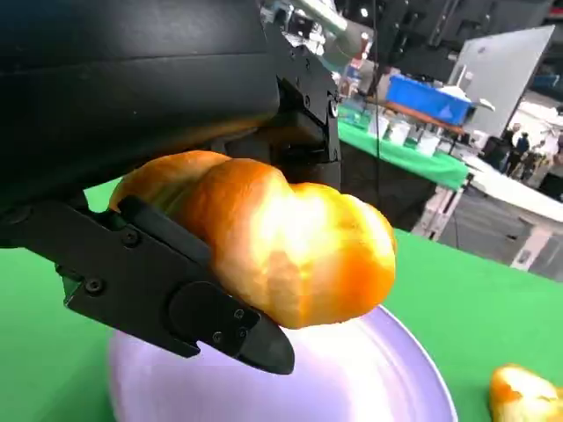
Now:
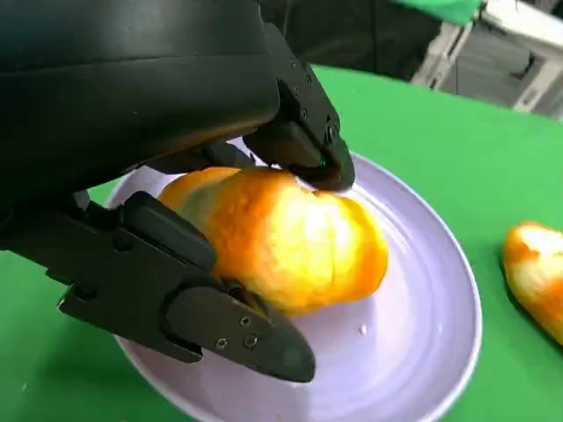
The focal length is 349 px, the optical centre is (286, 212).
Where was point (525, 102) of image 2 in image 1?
[520, 261]
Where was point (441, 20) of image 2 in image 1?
[435, 183]
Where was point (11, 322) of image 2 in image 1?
[20, 388]
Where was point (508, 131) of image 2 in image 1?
[496, 282]
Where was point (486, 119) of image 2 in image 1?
[475, 269]
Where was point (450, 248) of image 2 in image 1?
[432, 378]
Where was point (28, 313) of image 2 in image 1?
[37, 382]
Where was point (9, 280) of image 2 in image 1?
[29, 349]
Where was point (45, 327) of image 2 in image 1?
[48, 397]
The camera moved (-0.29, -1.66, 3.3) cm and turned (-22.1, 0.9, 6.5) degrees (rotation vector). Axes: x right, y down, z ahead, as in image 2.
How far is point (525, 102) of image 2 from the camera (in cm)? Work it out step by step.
Match in image 1: (520, 261)
Lens distortion: small
With the camera's turn undone = (520, 261) rotated by (22.1, -0.9, -6.5) degrees = (517, 97)
Shift in x = 517 - 525 = -8 px, too small to triangulate
Depth ≈ 106.8 cm
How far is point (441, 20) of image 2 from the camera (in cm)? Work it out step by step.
Match in image 1: (435, 183)
Lens distortion: small
With the camera's turn undone = (435, 183) rotated by (22.1, -0.9, -6.5) degrees = (434, 17)
Shift in x = 434 - 441 = -7 px, too small to triangulate
Depth ≈ 81.4 cm
